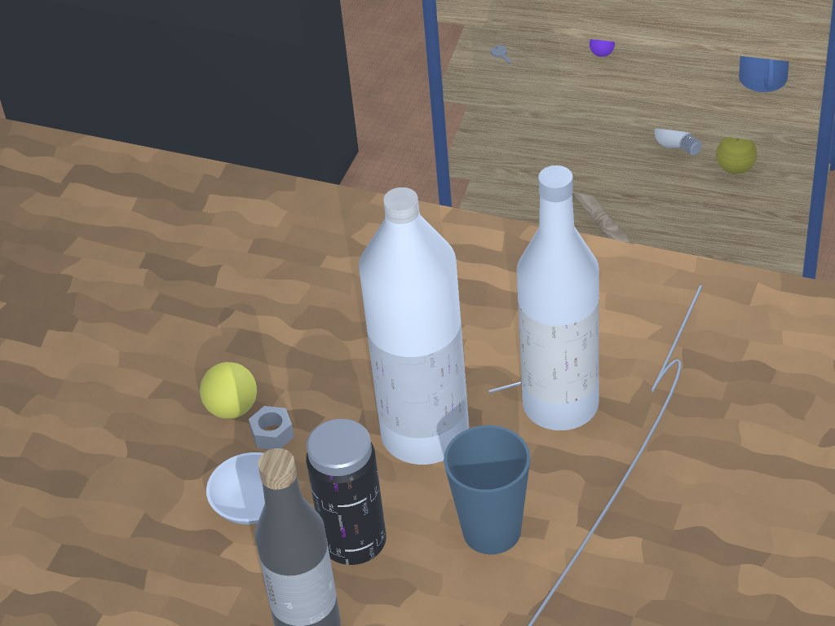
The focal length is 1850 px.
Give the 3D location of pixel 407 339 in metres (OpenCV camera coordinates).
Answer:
(-0.009, 0.024, 1.676)

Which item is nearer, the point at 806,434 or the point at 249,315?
the point at 806,434

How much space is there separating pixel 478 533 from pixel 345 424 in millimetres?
165

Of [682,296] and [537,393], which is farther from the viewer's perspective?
[682,296]

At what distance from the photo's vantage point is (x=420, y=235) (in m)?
1.625

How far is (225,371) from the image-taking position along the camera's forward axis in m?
1.831

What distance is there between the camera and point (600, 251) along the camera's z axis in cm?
199.2

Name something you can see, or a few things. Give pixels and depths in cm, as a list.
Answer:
- bottle [293,548]: 156.0 cm

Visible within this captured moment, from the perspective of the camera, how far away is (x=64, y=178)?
84.17 inches

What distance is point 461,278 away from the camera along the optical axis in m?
1.978

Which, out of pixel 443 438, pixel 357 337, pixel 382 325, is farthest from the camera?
pixel 357 337

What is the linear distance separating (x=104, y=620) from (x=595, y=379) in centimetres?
51.9

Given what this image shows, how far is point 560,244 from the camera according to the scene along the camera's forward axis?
1.668 metres

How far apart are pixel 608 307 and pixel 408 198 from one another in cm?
39.5

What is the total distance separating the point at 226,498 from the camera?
178.4cm

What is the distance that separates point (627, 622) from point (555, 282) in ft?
1.026

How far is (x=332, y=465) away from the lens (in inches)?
63.82

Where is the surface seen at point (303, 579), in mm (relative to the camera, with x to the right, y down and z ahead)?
(-98, 228, 1587)
